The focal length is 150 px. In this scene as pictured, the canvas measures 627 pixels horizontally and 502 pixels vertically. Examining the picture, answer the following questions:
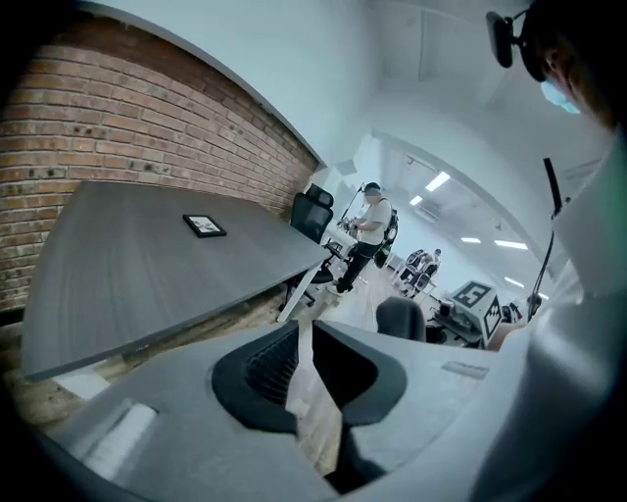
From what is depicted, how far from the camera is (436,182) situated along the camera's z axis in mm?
2939

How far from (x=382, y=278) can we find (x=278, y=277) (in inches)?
177.77

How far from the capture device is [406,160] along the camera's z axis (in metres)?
3.10

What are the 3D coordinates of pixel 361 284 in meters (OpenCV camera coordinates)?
(1.056, 0.758, 3.029)

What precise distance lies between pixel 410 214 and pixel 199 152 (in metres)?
5.79

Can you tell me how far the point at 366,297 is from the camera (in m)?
2.62

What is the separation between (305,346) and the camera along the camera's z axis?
1.16 m

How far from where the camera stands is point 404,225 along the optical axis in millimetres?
4738

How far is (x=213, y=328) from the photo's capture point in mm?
859

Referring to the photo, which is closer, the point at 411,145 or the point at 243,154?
the point at 243,154

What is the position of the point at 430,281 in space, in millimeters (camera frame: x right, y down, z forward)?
(3429, 939, 3557)

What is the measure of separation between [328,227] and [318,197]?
48.2cm

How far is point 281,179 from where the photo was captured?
1.37 meters

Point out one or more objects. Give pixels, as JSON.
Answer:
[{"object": "brick wall", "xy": [118, 118]}]

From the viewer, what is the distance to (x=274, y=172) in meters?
1.24

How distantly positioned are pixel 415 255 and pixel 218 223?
537.1 centimetres

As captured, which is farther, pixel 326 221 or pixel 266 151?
pixel 326 221

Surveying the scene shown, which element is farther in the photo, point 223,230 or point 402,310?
point 223,230
